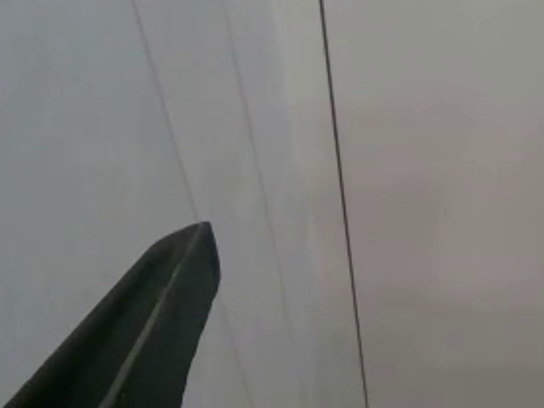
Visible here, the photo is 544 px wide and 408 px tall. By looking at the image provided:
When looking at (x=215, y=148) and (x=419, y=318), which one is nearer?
(x=215, y=148)

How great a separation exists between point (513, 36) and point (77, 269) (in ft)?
1.177

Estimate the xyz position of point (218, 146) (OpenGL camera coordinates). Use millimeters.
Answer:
(-27, 31, -364)

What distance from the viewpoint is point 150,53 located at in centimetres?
29.0

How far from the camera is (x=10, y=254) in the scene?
201mm

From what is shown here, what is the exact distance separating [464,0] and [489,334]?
1.090 ft

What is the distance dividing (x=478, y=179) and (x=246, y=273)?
231mm

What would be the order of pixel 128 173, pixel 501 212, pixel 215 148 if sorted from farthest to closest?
pixel 501 212
pixel 215 148
pixel 128 173

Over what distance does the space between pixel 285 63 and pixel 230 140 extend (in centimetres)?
14.3

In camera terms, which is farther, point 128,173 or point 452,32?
point 452,32

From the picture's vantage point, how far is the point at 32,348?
0.207 m

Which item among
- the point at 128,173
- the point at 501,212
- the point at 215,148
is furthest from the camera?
the point at 501,212

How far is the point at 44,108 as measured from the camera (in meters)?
0.219

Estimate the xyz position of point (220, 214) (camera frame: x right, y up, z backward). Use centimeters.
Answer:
(-2.6, -0.6, -36.2)

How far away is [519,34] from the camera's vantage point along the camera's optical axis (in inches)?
17.84

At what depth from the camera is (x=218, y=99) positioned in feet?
1.206

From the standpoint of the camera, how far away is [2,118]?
0.660ft

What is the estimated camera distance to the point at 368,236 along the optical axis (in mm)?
569

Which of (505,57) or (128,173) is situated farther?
(505,57)

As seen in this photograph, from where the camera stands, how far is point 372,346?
2.144 ft

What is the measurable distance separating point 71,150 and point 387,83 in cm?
31.2

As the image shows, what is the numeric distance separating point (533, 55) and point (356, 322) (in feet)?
1.022

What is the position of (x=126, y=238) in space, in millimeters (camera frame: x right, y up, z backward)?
(-54, -14, -263)
